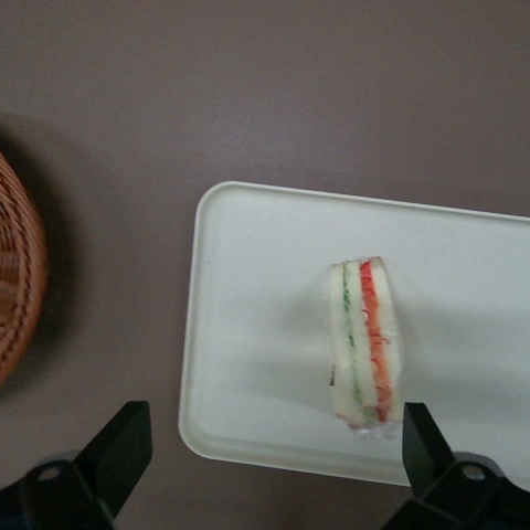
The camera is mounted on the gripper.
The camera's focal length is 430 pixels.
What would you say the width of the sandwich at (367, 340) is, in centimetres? 5.3 centimetres.
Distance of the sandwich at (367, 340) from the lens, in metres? 0.338 metres.
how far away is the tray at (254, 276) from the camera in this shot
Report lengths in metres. 0.399 metres.
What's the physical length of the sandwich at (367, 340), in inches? 5.8 inches.
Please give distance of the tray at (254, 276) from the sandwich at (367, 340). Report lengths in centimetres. 12.5 centimetres.
